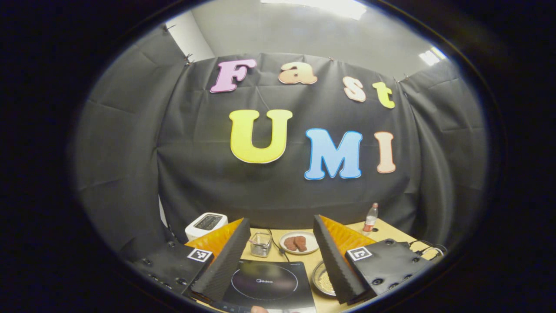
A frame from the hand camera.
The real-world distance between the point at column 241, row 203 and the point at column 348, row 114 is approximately 908 millimetres.
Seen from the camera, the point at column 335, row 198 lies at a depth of 758 millimetres.
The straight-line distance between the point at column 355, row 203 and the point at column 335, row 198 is 165 millimetres.
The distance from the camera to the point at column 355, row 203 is 758 millimetres.
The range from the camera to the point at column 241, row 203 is 751 millimetres.
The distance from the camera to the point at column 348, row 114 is 766 millimetres.
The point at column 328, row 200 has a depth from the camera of 759 millimetres.
